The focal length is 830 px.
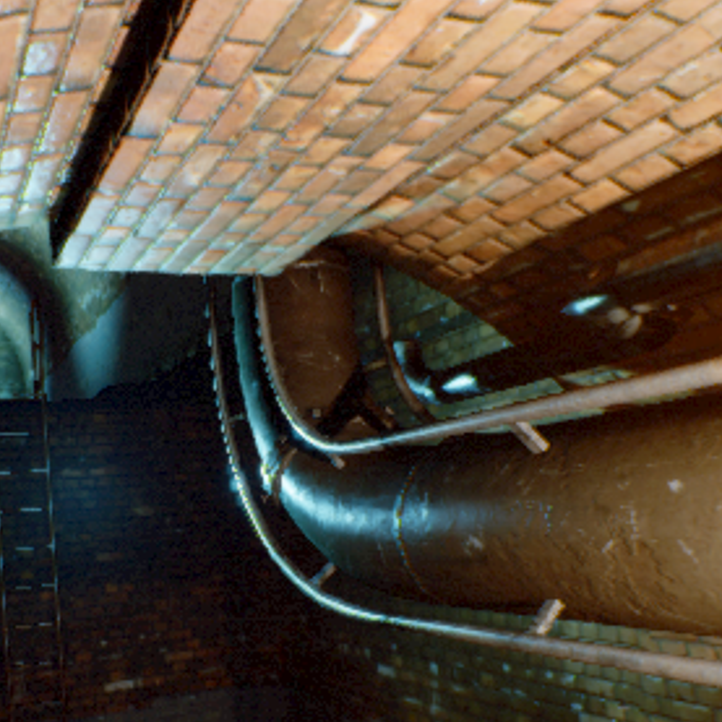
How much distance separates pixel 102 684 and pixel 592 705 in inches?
164

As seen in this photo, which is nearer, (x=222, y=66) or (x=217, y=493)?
(x=222, y=66)

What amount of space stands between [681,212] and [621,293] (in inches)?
20.7

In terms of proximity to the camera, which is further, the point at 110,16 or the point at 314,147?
the point at 314,147

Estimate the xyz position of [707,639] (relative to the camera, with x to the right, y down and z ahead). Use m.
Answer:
(1.40, 1.17, 3.63)

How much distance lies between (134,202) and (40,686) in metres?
5.51

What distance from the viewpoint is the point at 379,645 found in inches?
236

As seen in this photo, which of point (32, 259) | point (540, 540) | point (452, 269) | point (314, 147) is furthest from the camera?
point (32, 259)

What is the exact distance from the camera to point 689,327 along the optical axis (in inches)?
115

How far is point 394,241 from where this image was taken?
3.02 m

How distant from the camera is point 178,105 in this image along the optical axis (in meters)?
1.80

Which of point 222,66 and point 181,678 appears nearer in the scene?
point 222,66

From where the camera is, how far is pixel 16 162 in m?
2.09

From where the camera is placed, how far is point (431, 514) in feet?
7.18

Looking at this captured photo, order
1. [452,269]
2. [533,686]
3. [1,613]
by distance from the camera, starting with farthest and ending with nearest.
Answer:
[1,613] > [533,686] > [452,269]

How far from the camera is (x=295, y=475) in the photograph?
9.43 feet

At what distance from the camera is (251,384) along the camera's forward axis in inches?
126

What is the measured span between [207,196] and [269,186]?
17 centimetres

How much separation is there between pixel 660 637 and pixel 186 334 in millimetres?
6945

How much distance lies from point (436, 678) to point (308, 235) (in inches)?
145

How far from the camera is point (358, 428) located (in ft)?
9.56

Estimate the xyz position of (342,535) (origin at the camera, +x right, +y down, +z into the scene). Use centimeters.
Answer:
(-6, 55, 257)

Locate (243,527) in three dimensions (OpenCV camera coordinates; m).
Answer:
(-1.08, 1.52, 7.38)
